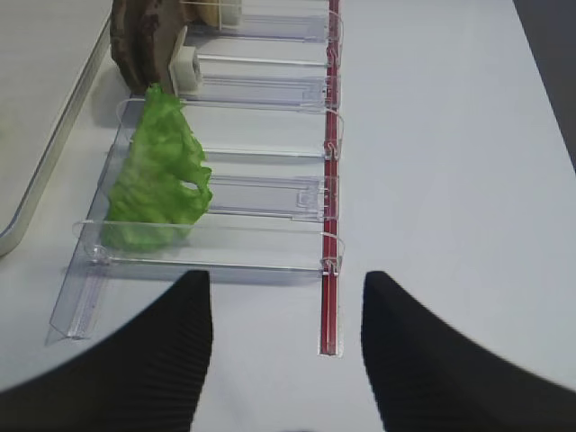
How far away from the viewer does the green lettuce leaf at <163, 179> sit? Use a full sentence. The depth of the green lettuce leaf at <163, 179> is 28.9 cm.
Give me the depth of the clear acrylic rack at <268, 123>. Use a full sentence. From the look of it, the clear acrylic rack at <268, 123> is 39.4 cm from the camera.
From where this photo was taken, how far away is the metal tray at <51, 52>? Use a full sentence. The metal tray at <51, 52> has a depth from the camera of 43.8 cm.
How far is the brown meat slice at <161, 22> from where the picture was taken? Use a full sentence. The picture puts the brown meat slice at <161, 22> at a depth of 34.2 cm.
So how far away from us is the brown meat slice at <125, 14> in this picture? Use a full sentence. In camera coordinates, the brown meat slice at <125, 14> has a depth of 33.1 cm.
